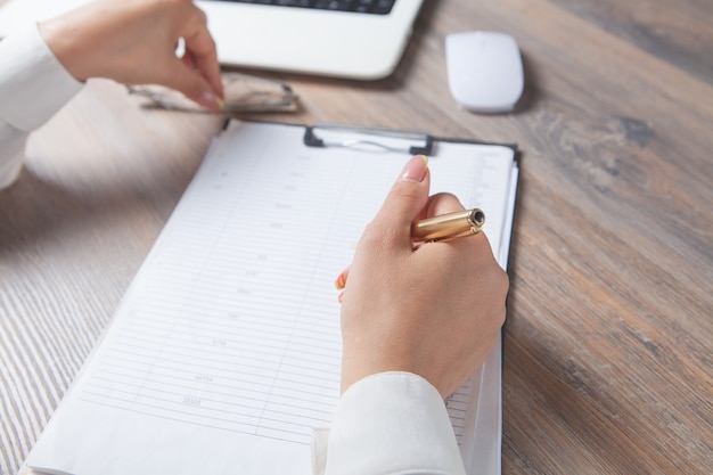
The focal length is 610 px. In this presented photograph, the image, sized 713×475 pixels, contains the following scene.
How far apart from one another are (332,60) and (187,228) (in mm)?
281

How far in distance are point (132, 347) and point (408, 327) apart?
0.76 ft

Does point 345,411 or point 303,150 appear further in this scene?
point 303,150

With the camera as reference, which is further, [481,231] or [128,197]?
[128,197]

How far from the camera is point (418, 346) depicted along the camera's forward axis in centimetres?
42

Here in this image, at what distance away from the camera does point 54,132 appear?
701 millimetres

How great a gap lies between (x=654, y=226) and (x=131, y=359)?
467mm

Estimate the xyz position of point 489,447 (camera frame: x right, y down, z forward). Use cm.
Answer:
(9, 15, 43)

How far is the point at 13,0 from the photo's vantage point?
2.77ft

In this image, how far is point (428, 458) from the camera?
1.21ft

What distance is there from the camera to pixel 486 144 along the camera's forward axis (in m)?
0.63

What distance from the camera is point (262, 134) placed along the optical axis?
2.19 feet

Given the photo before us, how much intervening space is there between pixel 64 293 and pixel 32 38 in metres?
0.27

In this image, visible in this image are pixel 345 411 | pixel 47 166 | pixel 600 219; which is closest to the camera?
pixel 345 411

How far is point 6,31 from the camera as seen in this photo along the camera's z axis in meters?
0.79

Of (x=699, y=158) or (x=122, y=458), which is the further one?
(x=699, y=158)

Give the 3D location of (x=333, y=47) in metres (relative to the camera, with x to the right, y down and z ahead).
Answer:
(-0.03, -0.23, 0.74)

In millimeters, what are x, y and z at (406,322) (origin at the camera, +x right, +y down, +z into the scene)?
(34, 59, 420)

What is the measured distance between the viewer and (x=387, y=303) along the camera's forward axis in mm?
426

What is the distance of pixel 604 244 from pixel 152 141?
1.59 ft

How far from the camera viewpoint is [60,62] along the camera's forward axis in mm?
624

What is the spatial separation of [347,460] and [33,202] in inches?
17.8

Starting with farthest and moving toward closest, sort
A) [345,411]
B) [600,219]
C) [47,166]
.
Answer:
1. [47,166]
2. [600,219]
3. [345,411]
